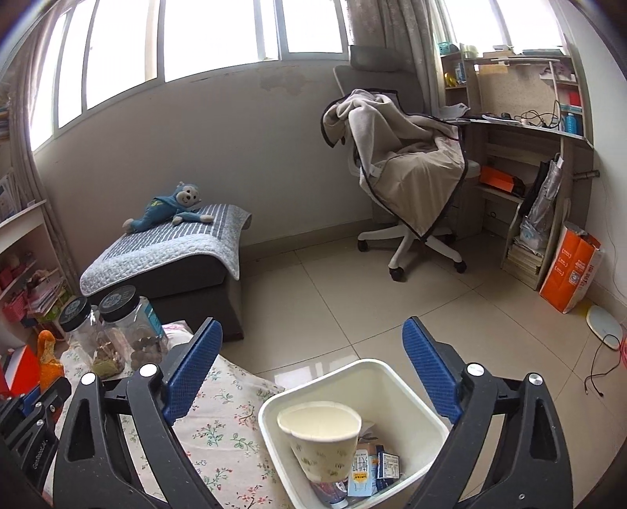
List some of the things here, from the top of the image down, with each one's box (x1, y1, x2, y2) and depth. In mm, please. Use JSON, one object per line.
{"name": "gray office chair", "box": [334, 46, 478, 281], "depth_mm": 954}
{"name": "beige blanket", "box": [322, 90, 467, 239], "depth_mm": 723}
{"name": "blue plush toy", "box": [123, 182, 214, 233], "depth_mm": 839}
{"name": "black ottoman", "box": [88, 254, 244, 341], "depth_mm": 637}
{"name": "clear jar", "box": [98, 285, 168, 370], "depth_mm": 318}
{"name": "white plastic bin", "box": [259, 359, 449, 509], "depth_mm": 318}

